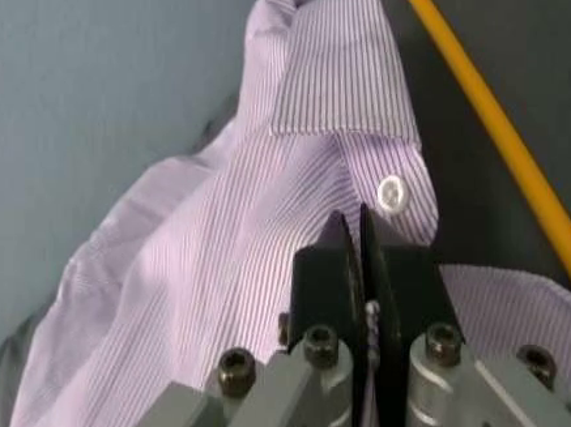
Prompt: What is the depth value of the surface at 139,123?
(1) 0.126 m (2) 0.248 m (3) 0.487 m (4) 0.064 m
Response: 3

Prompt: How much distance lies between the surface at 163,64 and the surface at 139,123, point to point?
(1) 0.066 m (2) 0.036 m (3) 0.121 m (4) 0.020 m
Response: 1

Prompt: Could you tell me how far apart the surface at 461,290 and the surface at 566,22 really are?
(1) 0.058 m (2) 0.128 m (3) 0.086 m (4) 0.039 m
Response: 2

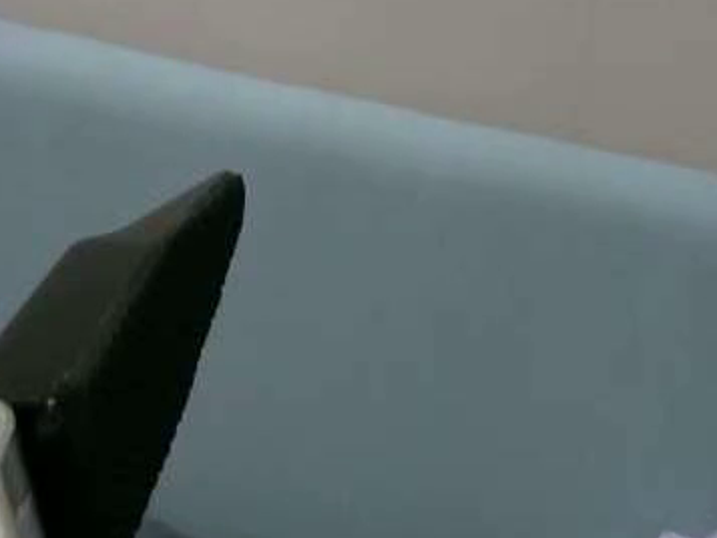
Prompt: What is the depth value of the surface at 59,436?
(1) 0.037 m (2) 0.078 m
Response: 2

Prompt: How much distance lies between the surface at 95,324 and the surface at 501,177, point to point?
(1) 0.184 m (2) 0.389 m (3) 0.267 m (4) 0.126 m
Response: 3

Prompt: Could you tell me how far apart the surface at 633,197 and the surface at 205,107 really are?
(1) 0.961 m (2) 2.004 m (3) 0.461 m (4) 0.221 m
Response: 4

